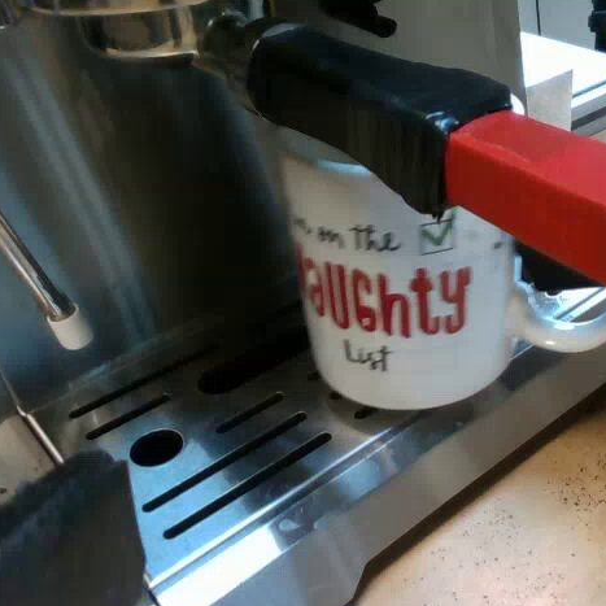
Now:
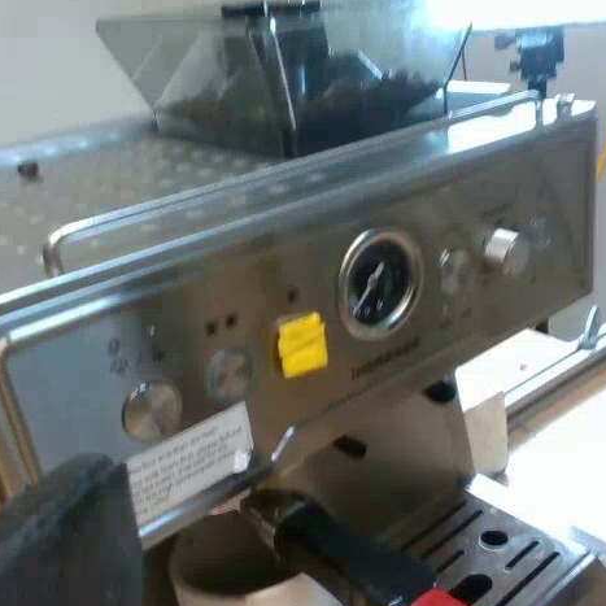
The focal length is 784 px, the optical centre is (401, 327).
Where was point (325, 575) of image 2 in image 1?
[322, 109]
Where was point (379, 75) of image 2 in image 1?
out of view
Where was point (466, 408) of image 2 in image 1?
[523, 87]
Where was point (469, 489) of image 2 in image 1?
hidden
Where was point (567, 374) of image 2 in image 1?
out of view
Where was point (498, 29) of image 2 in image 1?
out of view
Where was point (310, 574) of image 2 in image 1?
[301, 118]
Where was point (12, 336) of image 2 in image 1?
out of view
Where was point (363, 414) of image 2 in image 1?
out of view
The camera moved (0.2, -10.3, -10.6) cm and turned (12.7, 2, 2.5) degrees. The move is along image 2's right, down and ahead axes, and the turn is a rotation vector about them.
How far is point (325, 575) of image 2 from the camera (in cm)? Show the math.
Same point in image 1: (322, 109)
Lens distortion: small
Corrected for the turn = (322, 109) rotated by (-12.7, -2, -2.5) degrees = (292, 292)
Disparity in y = 292 − 575 = -283 px
Pixels from centre = 292 − 327 = -35 px
Depth = (focal length × move down − pixels from centre × move ahead) ÷ disparity = (784 × (-10.3) − (-35) × (-10.6)) ÷ (-283) = (-8075.2 − 371) ÷ (-283) = -8446.2 ÷ (-283) = 29.8 cm
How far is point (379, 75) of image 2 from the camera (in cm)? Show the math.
Same point in image 1: out of view, so can't triangulate
Depth by eye ≈ 36.4 cm
